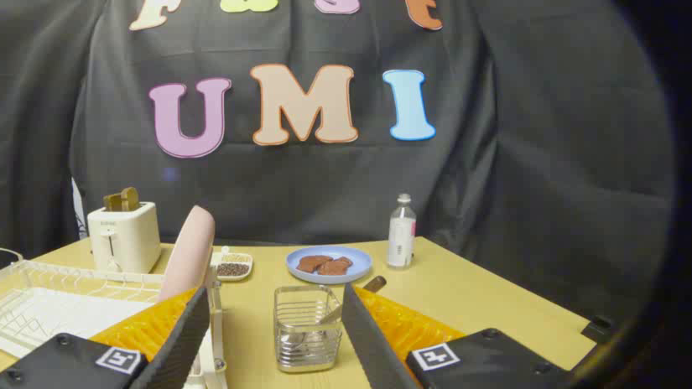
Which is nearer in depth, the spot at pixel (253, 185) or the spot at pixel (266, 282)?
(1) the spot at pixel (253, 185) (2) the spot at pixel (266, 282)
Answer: (2) the spot at pixel (266, 282)
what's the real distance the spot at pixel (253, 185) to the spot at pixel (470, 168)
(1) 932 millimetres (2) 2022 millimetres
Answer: (1) 932 millimetres
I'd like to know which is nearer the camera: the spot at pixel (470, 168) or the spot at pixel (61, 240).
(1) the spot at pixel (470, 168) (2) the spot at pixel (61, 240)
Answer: (2) the spot at pixel (61, 240)
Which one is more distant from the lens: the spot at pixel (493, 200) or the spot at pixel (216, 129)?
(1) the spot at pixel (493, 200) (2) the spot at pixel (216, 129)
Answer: (1) the spot at pixel (493, 200)
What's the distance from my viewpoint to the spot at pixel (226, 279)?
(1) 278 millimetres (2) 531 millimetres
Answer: (2) 531 millimetres
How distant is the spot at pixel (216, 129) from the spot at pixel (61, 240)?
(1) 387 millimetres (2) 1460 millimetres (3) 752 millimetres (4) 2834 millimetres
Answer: (3) 752 millimetres
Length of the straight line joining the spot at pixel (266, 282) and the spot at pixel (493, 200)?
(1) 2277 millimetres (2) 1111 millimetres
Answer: (2) 1111 millimetres
